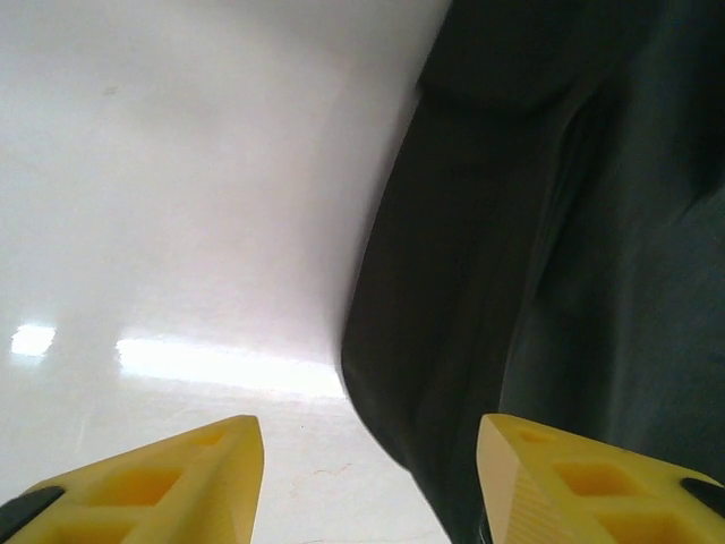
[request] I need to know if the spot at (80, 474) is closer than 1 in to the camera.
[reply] no
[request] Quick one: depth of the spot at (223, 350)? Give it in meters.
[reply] It's about 0.210 m away.
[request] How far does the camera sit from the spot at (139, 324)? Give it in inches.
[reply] The camera is 7.6 in from the spot at (139, 324).
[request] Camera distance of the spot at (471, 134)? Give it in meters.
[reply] Depth: 0.197 m.
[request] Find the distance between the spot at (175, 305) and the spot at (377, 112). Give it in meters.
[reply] The distance is about 0.126 m.
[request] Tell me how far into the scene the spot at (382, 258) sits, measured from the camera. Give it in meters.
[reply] 0.213 m or so.
